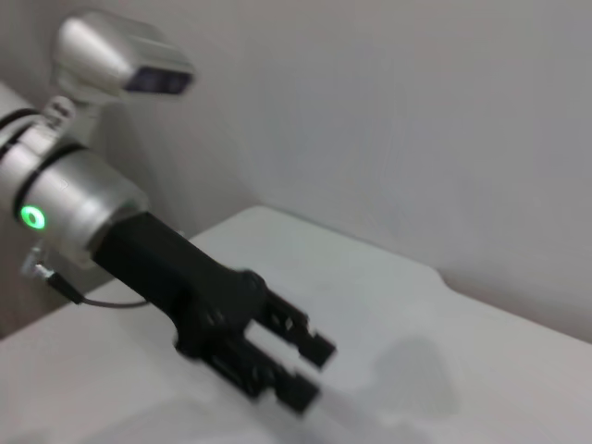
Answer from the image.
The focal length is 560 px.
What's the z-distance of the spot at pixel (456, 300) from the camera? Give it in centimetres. Approximately 55.7 centimetres.
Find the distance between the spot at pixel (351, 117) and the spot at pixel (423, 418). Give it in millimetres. ~328 millimetres
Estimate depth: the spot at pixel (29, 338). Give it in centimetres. Estimated at 71.5 centimetres.
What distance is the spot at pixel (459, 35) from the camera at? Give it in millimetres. Close to 473 millimetres.
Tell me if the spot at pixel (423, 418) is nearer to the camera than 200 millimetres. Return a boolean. False
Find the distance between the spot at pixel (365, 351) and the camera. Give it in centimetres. Depth: 52.3 centimetres.
